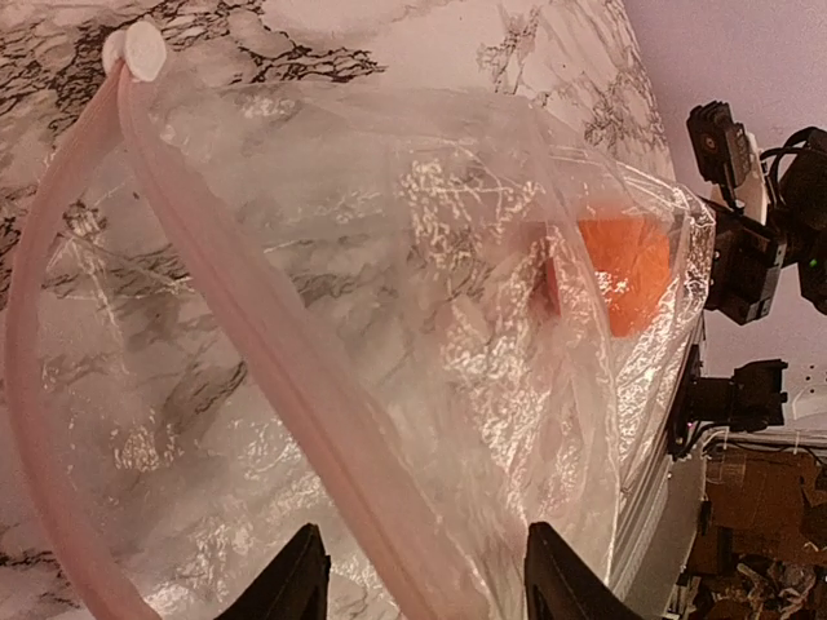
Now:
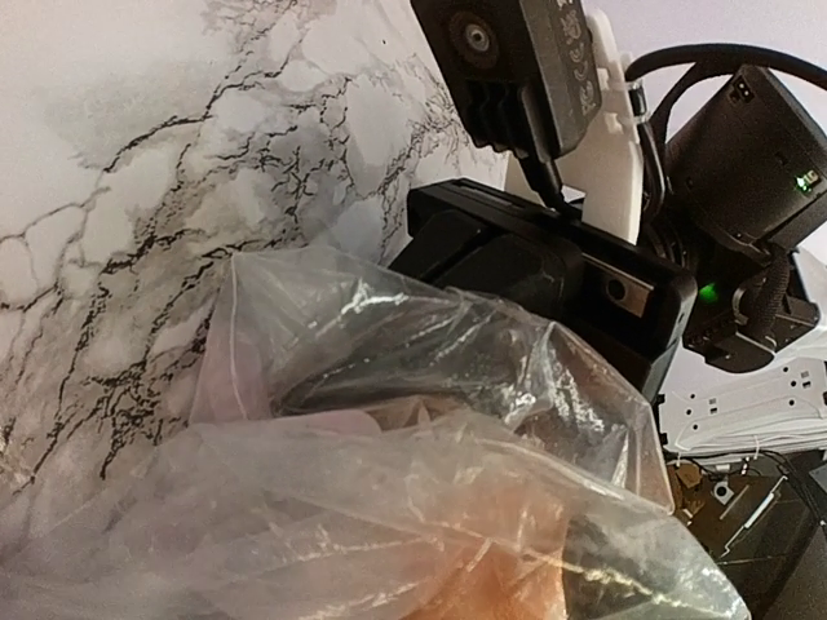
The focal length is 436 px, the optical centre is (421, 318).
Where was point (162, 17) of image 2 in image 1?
[460, 62]
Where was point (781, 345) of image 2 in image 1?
out of view
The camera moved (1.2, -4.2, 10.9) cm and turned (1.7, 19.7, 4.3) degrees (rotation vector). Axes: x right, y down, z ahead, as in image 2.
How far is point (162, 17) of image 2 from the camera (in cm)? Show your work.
Same point in image 1: (460, 62)
Lens distortion: too large to triangulate
Estimated depth ~ 8.2 cm
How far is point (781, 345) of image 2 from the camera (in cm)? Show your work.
Same point in image 1: out of view, so can't triangulate
Estimated depth ~ 17.5 cm
